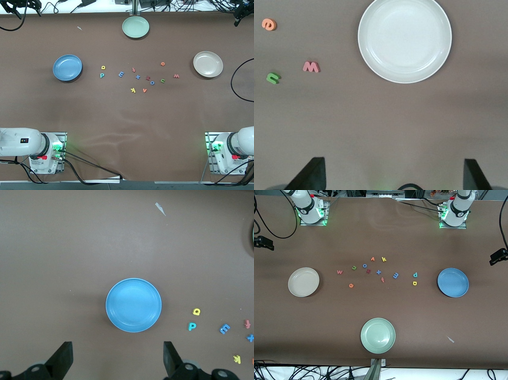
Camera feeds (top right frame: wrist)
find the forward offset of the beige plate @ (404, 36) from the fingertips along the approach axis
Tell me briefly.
Estimated 36.7 centimeters.

